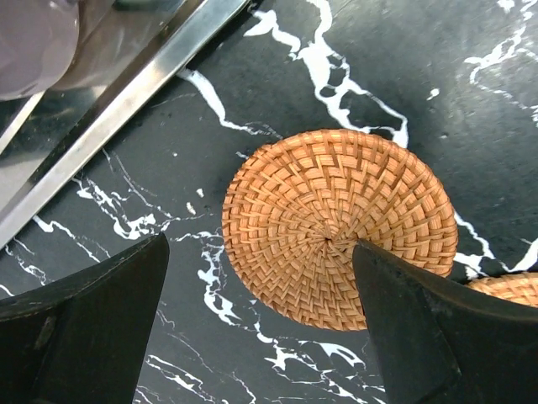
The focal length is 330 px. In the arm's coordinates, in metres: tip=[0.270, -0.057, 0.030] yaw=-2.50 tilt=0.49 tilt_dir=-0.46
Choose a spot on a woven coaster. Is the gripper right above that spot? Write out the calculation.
Woven coaster: pixel (313, 193)
Where the gripper would land: (260, 242)
Error right in the picture ≈ 0.022 m
Error up in the picture ≈ 0.027 m
Picture right, in the arm's axes = (cos(yaw), sin(yaw)) = (cos(-2.50), sin(-2.50)) = (-0.801, -0.598)
Picture up, in the arm's axes = (-sin(yaw), cos(yaw)) = (0.598, -0.801)
Move = error right · picture right + error up · picture up = 0.022 · (-0.801, -0.598) + 0.027 · (0.598, -0.801) = (-0.001, -0.035) m
Target = tip + move = (0.270, -0.057) + (-0.001, -0.035) = (0.269, -0.092) m
Length of the move = √((-0.001)² + (-0.035)²) = 0.035 m
Lined up (within 0.02 m)? 0.035 ≥ 0.02, so no
